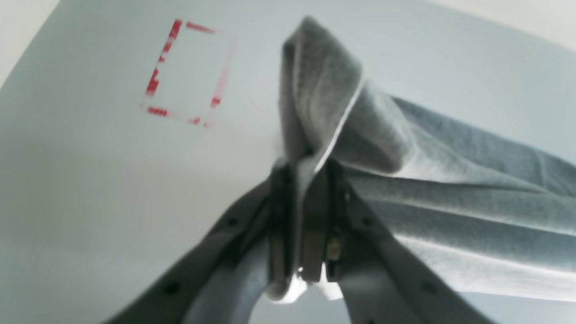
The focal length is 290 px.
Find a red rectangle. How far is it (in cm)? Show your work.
Position in the image: (184, 70)
Edges: (157, 61), (225, 87)
Size in the image = √((225 - 157)² + (87 - 61)²) = 73 px
True size ≈ 9.1 cm
Distance = focal length × true size / size in the image = 290 × 9.1 / 73 = 36.2 cm
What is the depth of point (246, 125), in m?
0.345
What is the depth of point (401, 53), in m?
0.436
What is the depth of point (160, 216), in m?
0.290
